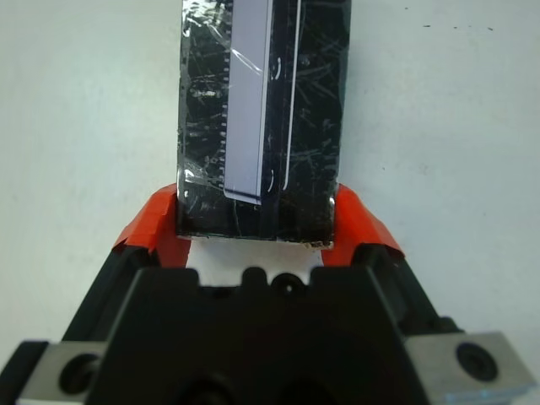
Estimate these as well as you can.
Q: Report the depth value at the lid located at x=262, y=118. Tell me briefly.
A: 0.093 m, roughly.
Q: Measure the lid located at x=262, y=118 to point x=513, y=166, straight line. Tell me briefly.
A: Straight line: 0.126 m.
Q: For this image, determine the depth of point x=365, y=34. Tell me briefly.
A: Its depth is about 0.128 m.
